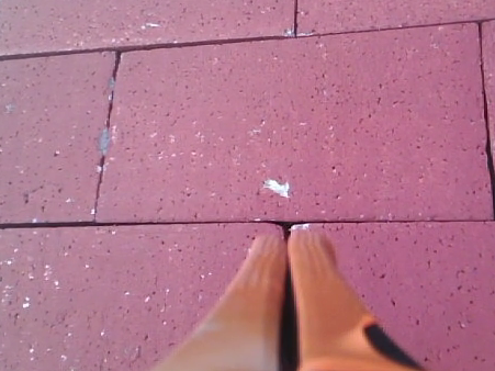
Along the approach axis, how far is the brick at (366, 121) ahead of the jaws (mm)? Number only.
200
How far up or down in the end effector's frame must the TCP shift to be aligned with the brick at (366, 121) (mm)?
34 down
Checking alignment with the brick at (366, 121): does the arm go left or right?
right
